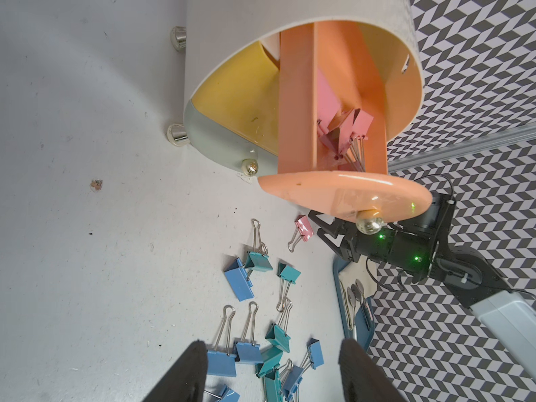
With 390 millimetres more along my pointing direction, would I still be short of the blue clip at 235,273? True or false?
false
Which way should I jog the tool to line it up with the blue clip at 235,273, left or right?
left
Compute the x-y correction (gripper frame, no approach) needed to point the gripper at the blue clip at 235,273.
36 millimetres to the left / 125 millimetres down
